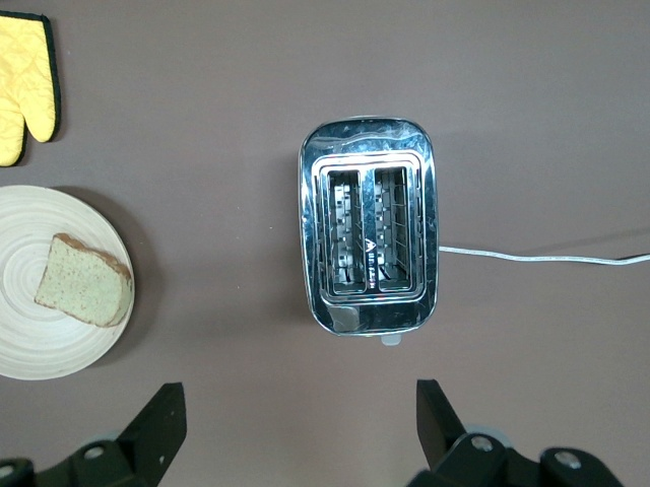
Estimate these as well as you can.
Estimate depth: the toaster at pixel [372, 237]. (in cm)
It's 44.6 centimeters away.
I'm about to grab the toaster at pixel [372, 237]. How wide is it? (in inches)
6.1 inches or so.
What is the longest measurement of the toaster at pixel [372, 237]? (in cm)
My estimate is 24.5 centimeters.
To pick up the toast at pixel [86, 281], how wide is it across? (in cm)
Maybe 14.6 centimeters.
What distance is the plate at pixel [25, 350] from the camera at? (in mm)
631 millimeters or so.
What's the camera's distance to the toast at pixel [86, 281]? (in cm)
Roughly 59.1 centimeters from the viewpoint.
